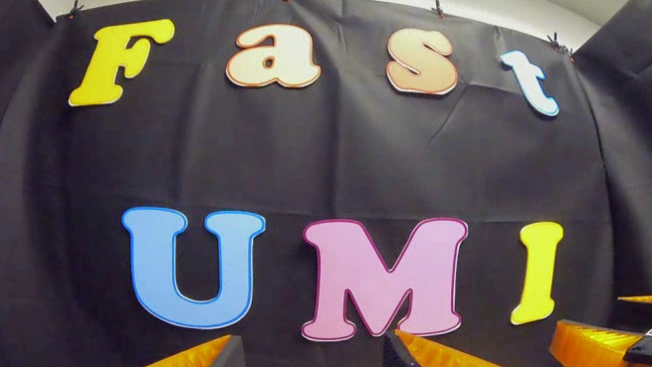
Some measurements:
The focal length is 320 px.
Out of pixel [546, 65] and pixel [377, 136], which one is the farther away?
A: pixel [546, 65] B: pixel [377, 136]

A

Estimate how far from the lens pixel [497, 322] is.
A: 11.8 inches B: 8.3 inches C: 16.8 inches D: 24.0 inches

D

Report the depth value at pixel [94, 193].
A: 9.7 inches B: 6.1 inches C: 24.7 inches D: 15.5 inches

C

Measure the straight-line distance from pixel [117, 157] to pixel [377, 136].
A: 24.4 inches B: 43.2 inches C: 13.8 inches D: 76.4 inches

A

Find the distance between pixel [117, 157] and the camera.
A: 25.5 inches B: 37.9 inches

A

At what distance from the camera does pixel [148, 158] appear?
A: 79.2 inches B: 25.9 inches C: 14.8 inches D: 45.2 inches

B

Need depth of pixel [270, 110] from the camera.
A: 76.6 inches B: 127.5 inches C: 46.1 inches D: 27.7 inches

D

